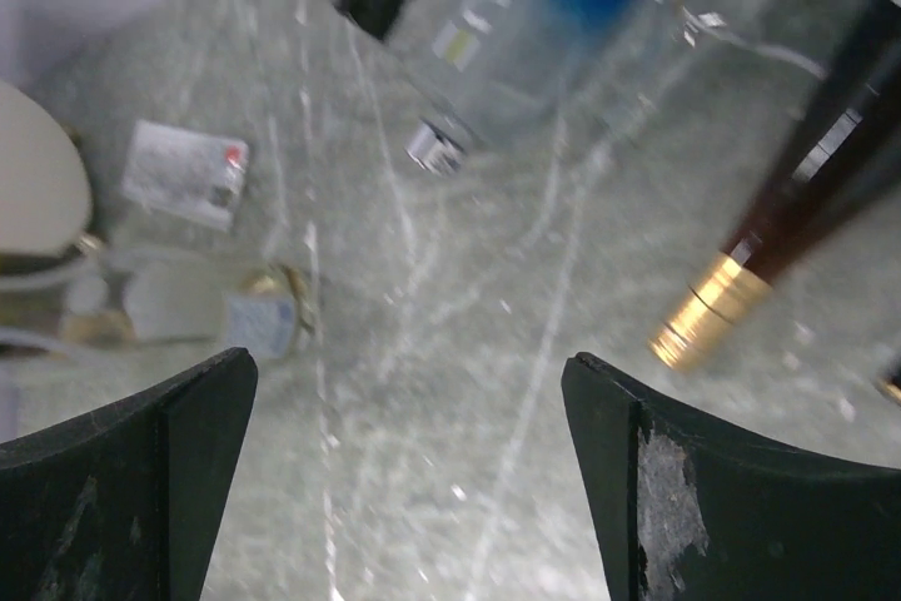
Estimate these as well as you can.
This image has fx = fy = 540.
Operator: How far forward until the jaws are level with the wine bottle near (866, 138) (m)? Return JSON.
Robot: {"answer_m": 0.117}
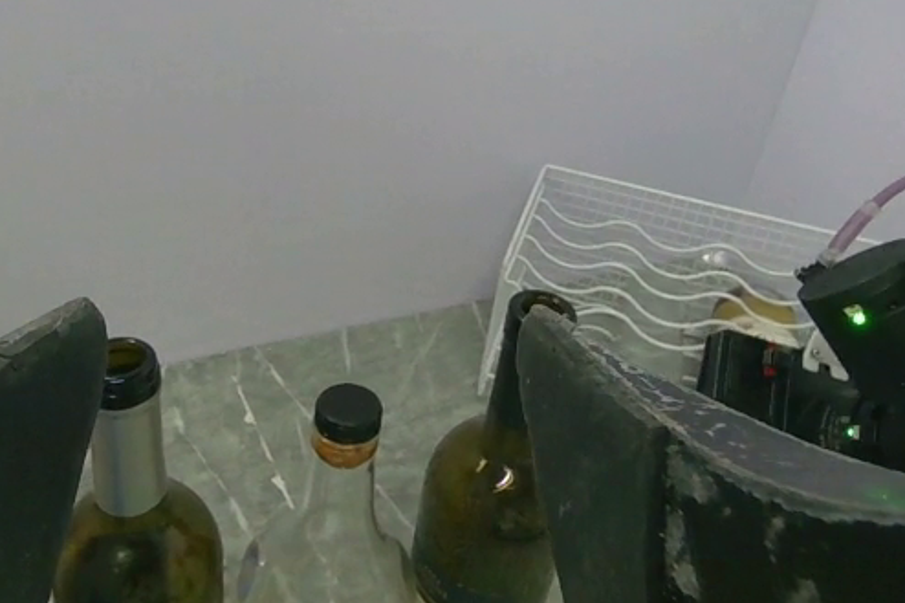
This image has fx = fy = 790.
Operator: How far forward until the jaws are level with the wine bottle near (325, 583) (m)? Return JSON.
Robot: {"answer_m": 0.023}
